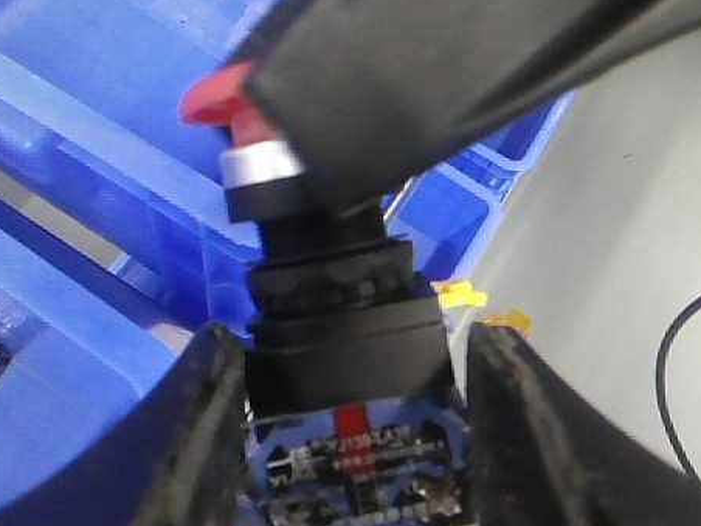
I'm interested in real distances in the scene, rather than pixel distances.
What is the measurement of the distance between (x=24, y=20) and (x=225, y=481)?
439mm

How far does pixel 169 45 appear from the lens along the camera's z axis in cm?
48.1

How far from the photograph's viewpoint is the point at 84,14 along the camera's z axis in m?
0.477

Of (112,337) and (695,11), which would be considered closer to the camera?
(695,11)

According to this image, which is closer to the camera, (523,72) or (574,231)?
(523,72)

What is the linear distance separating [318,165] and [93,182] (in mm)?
238

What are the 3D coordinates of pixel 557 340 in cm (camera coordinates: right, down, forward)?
(34.5, 12.8, 128.4)

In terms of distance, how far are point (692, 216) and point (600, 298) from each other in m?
0.256

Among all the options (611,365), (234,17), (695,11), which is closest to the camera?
(695,11)

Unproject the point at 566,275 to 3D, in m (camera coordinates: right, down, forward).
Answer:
(0.377, 0.021, 1.331)

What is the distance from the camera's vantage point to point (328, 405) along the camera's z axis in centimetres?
12.0

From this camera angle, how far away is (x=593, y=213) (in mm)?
1382

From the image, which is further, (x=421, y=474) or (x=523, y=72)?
(x=421, y=474)

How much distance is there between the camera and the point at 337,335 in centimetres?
11.7

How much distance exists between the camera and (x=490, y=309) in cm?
130.3

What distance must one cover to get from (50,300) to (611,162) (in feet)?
4.384

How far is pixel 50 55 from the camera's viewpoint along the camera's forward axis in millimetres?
461

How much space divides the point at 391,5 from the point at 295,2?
15 millimetres

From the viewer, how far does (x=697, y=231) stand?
1385 millimetres

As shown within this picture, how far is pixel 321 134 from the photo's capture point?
0.300 feet

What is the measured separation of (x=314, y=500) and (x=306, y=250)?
3.9 cm

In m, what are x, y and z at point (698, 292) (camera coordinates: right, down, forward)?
(0.606, 0.050, 1.340)

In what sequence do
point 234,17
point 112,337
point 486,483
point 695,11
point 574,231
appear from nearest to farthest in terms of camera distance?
1. point 695,11
2. point 486,483
3. point 112,337
4. point 234,17
5. point 574,231
